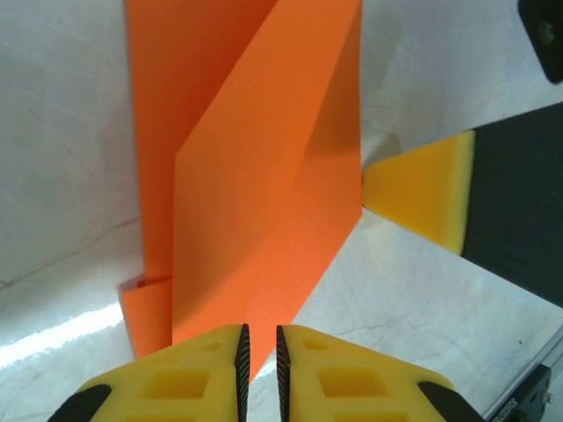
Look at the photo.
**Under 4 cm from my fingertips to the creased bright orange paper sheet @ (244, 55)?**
No

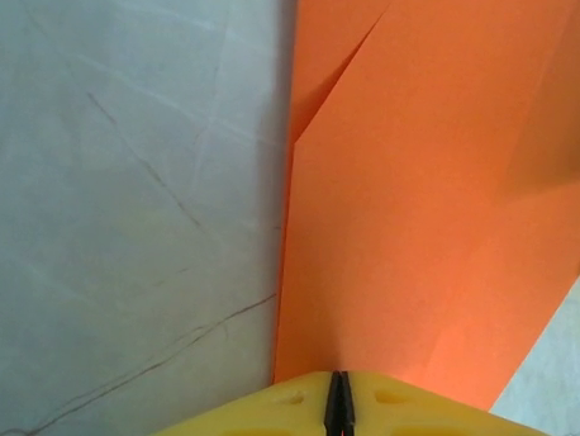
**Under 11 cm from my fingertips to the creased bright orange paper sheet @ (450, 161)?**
Yes

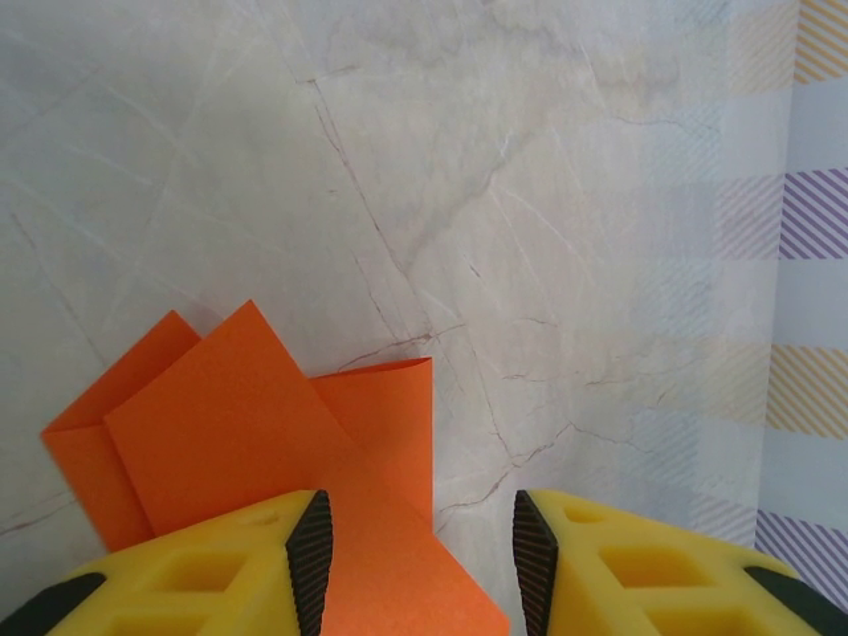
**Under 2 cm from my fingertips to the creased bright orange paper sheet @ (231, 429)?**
No

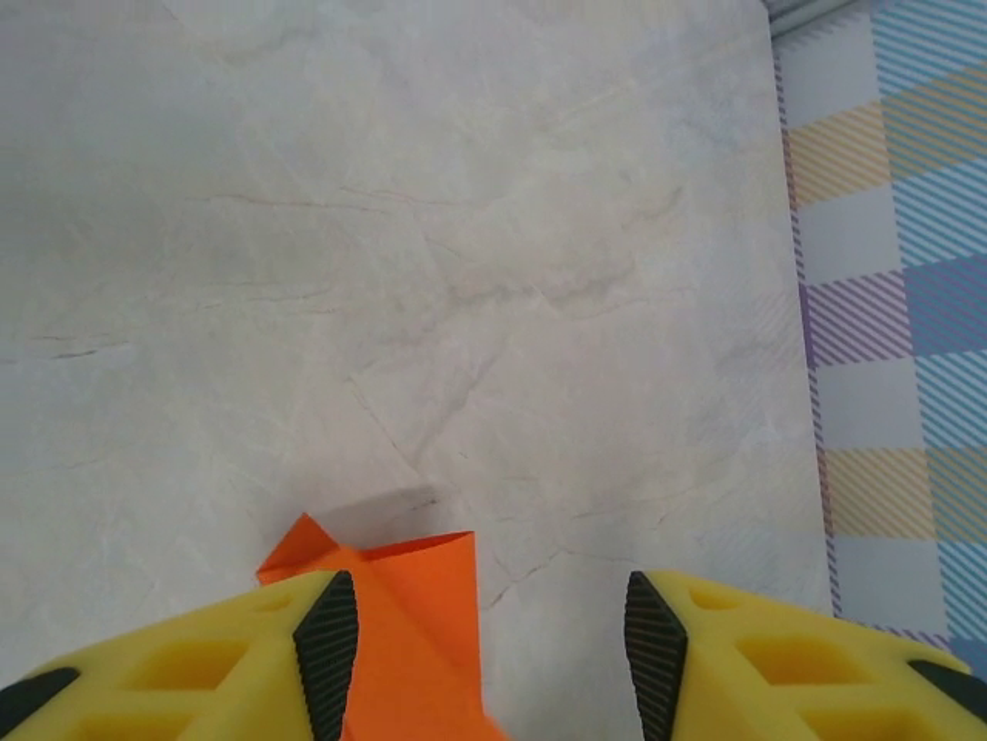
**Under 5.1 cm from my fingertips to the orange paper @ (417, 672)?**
No

